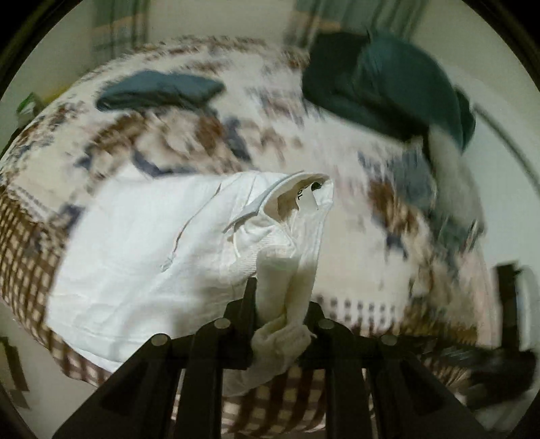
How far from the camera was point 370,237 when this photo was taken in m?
0.320

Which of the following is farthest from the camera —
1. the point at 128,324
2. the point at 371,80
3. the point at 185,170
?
the point at 371,80

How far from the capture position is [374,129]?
20.72 inches

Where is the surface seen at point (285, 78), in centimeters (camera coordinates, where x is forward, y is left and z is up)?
(63.9, -5.9, 57.3)

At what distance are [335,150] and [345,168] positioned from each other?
2.32 inches

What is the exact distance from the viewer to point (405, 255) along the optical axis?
0.319 meters

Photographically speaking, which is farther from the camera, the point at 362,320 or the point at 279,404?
the point at 362,320

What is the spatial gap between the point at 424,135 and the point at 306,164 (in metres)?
0.418

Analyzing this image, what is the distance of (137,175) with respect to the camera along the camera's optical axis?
28.4 cm

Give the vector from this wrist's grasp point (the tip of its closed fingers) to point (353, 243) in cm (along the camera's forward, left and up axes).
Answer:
(17.4, -13.1, 1.0)

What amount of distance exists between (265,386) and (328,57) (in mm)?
703

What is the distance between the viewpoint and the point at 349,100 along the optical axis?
1.546 feet

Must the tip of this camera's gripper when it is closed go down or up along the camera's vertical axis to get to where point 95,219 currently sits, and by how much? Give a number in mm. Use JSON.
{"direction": "up", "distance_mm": 47}

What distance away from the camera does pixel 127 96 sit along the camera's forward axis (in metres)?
0.335

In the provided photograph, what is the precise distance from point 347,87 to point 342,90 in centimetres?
2.0

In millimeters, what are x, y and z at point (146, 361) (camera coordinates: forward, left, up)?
(55, 46, -50)

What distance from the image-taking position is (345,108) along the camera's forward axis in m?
0.499

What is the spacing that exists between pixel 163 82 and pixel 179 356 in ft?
1.783

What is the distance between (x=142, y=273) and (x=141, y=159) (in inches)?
8.96

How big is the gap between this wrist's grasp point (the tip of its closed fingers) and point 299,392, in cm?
17.1

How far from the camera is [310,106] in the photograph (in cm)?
53.7

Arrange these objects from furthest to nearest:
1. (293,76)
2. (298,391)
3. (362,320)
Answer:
(293,76) > (362,320) > (298,391)

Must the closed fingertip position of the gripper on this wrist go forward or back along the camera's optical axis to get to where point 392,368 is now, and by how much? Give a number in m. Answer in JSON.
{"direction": "back", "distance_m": 0.081}

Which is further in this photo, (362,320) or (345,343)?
(362,320)

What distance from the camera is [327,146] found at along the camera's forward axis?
434mm

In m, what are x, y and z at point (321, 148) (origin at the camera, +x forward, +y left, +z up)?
(0.422, -0.114, 0.176)

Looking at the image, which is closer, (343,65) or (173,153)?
(173,153)
